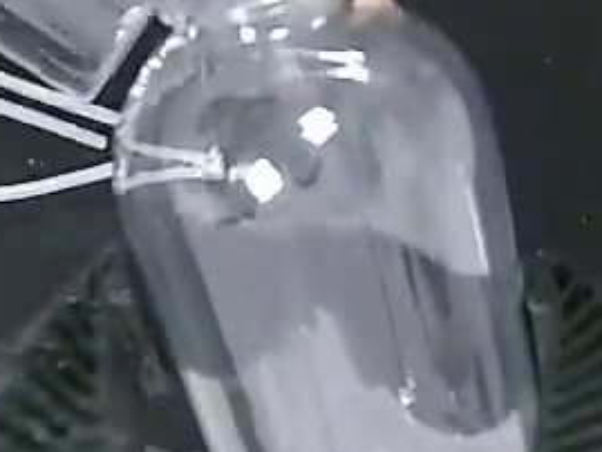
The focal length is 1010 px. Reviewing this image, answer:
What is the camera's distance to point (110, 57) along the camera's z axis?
19.8 cm

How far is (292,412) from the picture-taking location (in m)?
0.12

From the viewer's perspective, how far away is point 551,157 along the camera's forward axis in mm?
253

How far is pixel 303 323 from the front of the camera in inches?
4.65

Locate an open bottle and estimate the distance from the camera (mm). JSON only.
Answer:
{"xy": [332, 403], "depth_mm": 121}

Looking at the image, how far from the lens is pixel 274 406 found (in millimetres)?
122

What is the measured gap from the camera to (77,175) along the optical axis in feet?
0.76

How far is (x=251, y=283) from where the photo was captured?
0.12 meters

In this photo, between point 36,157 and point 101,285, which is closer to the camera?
point 101,285

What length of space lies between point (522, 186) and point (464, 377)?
139 millimetres

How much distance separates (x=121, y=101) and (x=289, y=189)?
0.13m

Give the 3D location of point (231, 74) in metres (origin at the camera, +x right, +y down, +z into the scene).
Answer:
(-0.008, -0.017, 0.111)

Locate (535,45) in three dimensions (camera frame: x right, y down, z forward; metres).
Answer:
(0.058, -0.044, 0.246)

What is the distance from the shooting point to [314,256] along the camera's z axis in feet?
0.38

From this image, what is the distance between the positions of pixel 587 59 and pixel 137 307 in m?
0.16

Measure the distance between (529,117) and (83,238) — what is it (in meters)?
0.11
